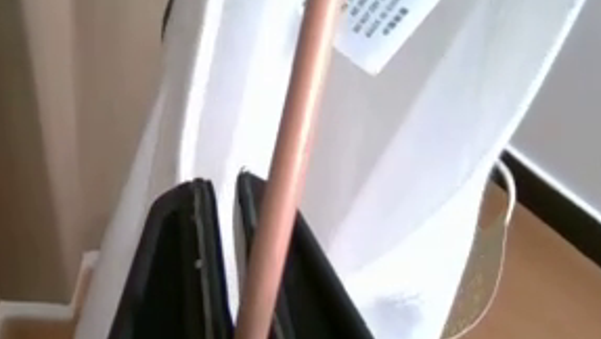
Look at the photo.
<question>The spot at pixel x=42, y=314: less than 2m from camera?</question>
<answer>Yes</answer>
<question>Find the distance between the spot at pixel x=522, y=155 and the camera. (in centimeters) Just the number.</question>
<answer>156.0</answer>
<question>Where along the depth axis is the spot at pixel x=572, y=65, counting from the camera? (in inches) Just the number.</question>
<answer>54.9</answer>
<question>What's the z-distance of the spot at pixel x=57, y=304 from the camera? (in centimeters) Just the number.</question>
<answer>115.5</answer>
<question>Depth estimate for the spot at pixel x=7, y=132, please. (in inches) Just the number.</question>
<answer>32.5</answer>
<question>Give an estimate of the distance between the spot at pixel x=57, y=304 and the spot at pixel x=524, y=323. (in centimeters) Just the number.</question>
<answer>88.7</answer>
